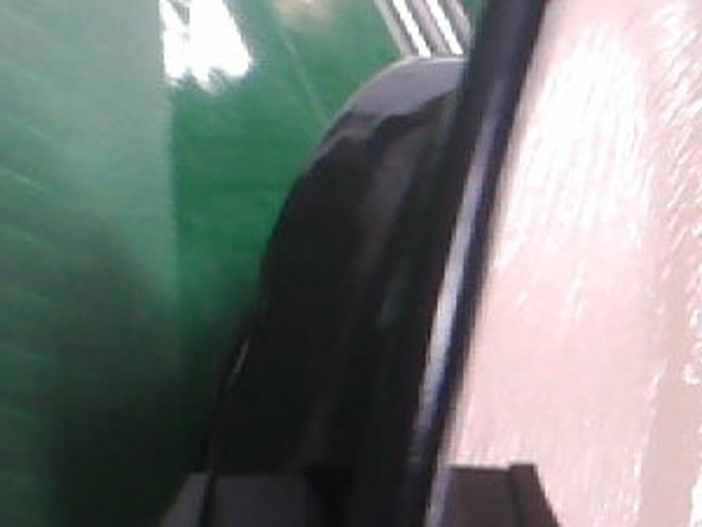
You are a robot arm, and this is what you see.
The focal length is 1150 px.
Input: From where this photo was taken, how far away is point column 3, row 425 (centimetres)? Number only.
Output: 33.8
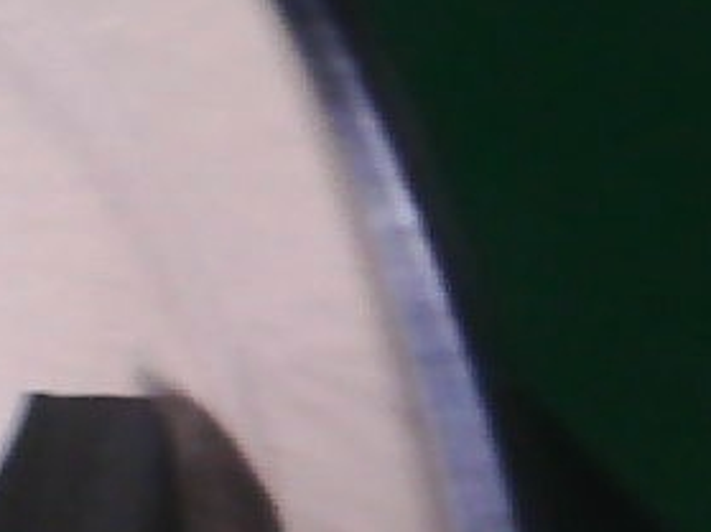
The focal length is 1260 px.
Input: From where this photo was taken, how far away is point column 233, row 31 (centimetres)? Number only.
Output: 9.2
